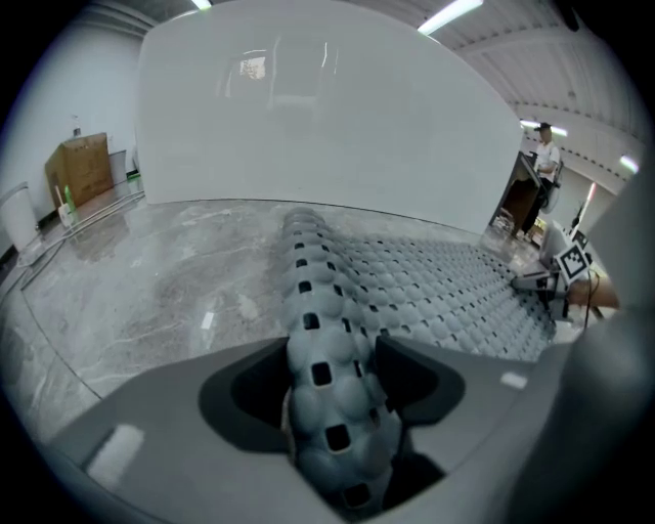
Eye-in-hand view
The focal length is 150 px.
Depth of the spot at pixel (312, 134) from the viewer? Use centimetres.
approx. 30 cm

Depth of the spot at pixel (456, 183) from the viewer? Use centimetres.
approx. 41 cm

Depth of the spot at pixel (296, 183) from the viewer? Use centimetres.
approx. 37 cm

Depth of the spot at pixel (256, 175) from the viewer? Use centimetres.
approx. 34 cm

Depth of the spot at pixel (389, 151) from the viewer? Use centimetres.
approx. 34 cm

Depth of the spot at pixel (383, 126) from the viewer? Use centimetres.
approx. 30 cm

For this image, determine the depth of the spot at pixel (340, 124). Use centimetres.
approx. 29 cm

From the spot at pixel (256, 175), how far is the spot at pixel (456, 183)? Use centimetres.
approx. 63 cm

